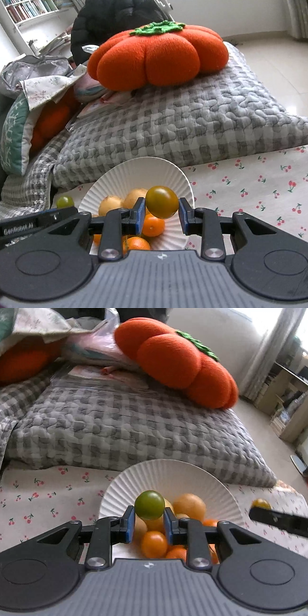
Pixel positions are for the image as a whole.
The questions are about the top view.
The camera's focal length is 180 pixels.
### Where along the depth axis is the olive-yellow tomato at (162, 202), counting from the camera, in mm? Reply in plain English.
Along the camera's viewing axis, the olive-yellow tomato at (162, 202) is 132 mm out.

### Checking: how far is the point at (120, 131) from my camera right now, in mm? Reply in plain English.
The camera sees the point at (120, 131) at a depth of 346 mm.

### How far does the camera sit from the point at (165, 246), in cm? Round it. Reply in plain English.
The range from the camera to the point at (165, 246) is 19 cm.

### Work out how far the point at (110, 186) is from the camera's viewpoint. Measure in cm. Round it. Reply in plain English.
The camera is separated from the point at (110, 186) by 31 cm.

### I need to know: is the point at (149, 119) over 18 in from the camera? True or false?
false

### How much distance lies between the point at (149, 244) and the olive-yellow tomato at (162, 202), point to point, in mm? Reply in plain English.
Going straight from the point at (149, 244) to the olive-yellow tomato at (162, 202) covers 99 mm.

